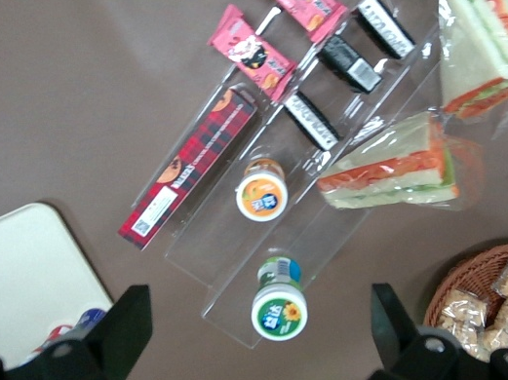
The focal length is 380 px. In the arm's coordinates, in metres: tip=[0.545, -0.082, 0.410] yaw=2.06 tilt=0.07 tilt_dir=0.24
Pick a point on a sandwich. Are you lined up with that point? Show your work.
Sandwich: at (494, 56)
Going straight down, the gripper lands at: (287, 140)
Error right in the picture ≈ 0.177 m
Error up in the picture ≈ 0.099 m
Picture right, in the arm's axes = (cos(yaw), sin(yaw)) = (cos(2.06), sin(2.06)) = (-0.470, 0.883)
Picture up, in the arm's axes = (-sin(yaw), cos(yaw)) = (-0.883, -0.470)
Move = error right × picture right + error up × picture up = 0.177 × (-0.470, 0.883) + 0.099 × (-0.883, -0.470) = (-0.171, 0.110) m
New position = tip + move = (0.545, -0.082) + (-0.171, 0.110) = (0.374, 0.028) m
Distance to move = √((-0.171)² + 0.110²) = 0.203 m
Lined up (within 0.02 m)? 0.203 ≥ 0.02, so no
